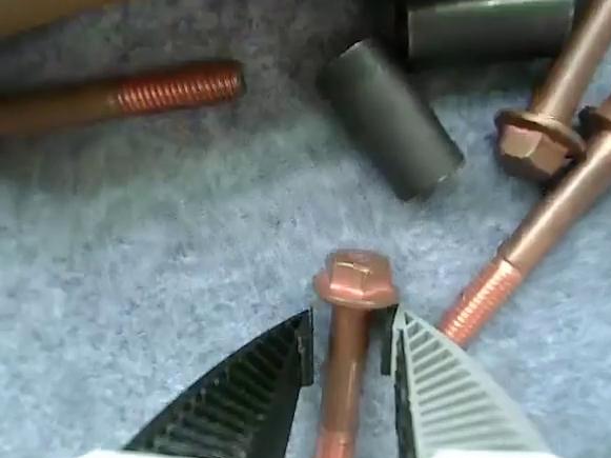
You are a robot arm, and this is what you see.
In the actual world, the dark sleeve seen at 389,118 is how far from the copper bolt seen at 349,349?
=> I get 52 millimeters.
